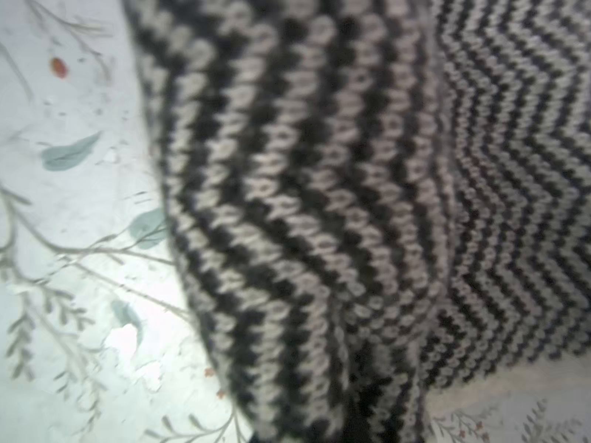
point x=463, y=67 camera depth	97 mm
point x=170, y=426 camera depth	114 mm
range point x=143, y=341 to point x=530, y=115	186 mm
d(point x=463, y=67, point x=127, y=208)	152 mm
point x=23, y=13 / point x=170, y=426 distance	175 mm
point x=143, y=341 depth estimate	113 mm
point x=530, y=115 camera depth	95 mm
